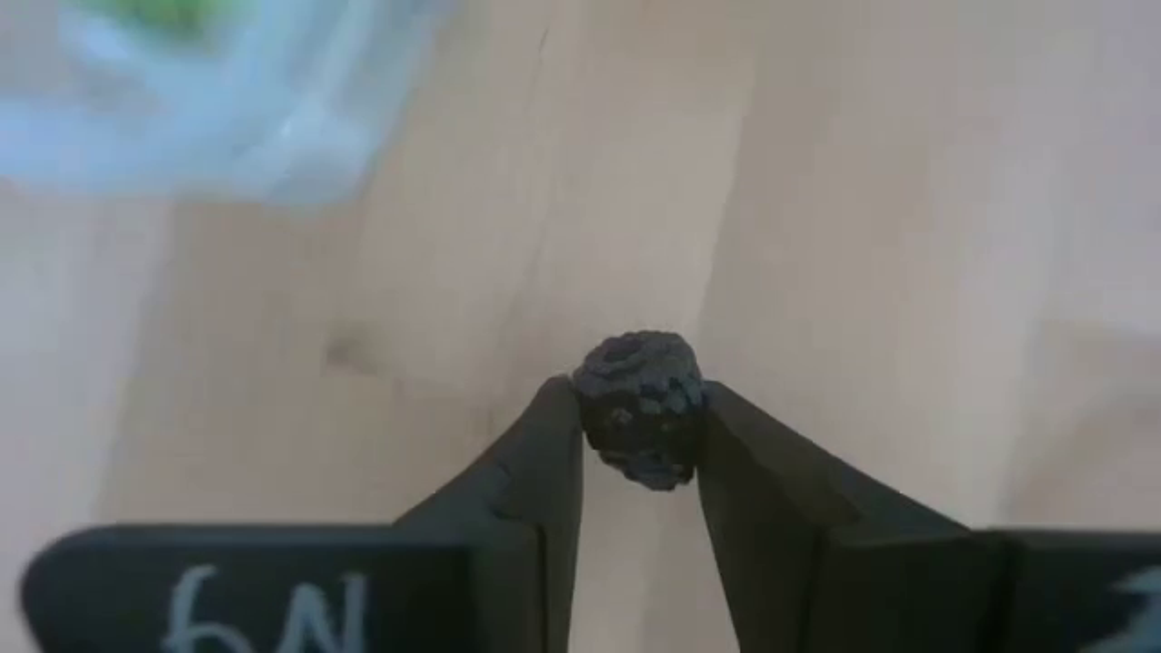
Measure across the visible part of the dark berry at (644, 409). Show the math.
Real size ~ 2.8 cm
Endpoints: (626, 332), (663, 489)
Size in the image = sqrt((663 - 626)**2 + (489 - 332)**2) = 161 px
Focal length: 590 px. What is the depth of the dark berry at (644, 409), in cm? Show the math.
Depth = focal length * real size / size in the image = 590 * 2.8 / 161 = 10.3 cm
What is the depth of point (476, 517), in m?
0.06
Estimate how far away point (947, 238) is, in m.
0.16
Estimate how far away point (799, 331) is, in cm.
15.9
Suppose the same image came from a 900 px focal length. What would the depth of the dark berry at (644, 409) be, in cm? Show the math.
Depth = focal length * real size / size in the image = 900 * 2.8 / 161 = 15.7 cm
